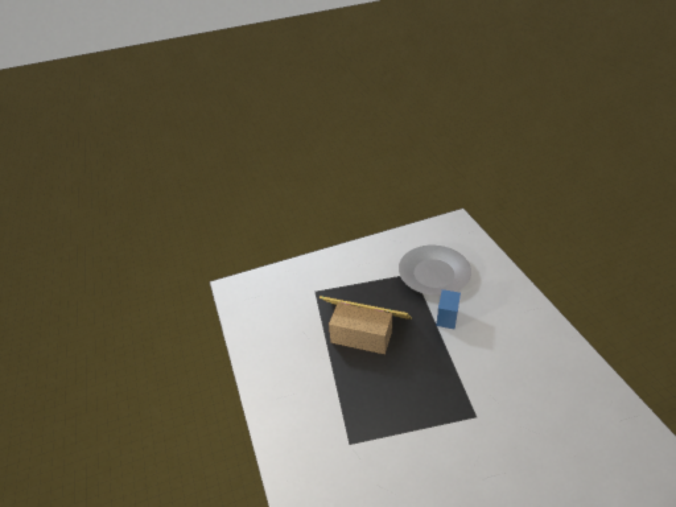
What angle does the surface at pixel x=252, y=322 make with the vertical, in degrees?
About 90 deg
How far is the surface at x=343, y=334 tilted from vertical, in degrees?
About 1 deg
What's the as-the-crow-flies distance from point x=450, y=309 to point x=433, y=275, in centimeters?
About 16.0 cm
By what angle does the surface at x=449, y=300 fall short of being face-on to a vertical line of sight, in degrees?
About 0 deg
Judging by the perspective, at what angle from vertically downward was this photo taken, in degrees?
About 48 deg
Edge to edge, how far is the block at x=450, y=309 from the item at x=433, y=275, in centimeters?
About 1.9 cm
